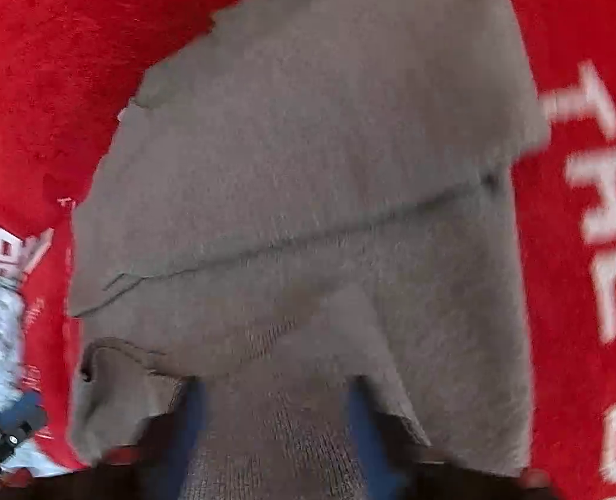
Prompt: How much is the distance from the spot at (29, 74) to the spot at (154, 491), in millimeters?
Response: My estimate is 367 mm.

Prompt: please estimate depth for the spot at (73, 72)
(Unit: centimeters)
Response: Its depth is about 26.2 cm.

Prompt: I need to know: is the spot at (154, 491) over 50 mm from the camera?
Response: yes

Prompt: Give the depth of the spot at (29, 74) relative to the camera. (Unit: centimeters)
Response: I'd say 24.3 cm.

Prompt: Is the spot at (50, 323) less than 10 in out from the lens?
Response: no

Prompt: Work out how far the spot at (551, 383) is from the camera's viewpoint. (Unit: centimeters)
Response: Approximately 10.2 cm.

